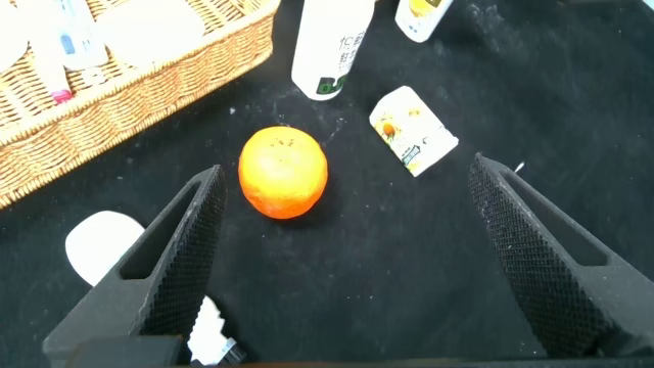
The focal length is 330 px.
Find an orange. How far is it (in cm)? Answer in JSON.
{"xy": [282, 162], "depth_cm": 24.2}
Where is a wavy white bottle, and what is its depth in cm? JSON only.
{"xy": [334, 21], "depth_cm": 26.7}
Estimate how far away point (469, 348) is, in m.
0.286
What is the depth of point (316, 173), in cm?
25.2
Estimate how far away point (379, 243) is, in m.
0.306
